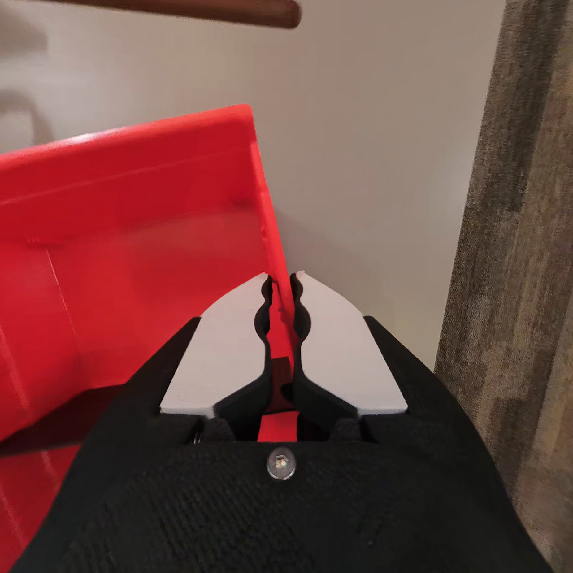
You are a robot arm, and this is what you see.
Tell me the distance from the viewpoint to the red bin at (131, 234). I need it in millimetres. 211 millimetres
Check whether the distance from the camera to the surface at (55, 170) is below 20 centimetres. Yep
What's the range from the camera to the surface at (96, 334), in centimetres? 22.2 centimetres
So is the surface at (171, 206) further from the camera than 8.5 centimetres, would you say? Yep
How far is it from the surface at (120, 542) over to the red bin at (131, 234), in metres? 0.219 metres
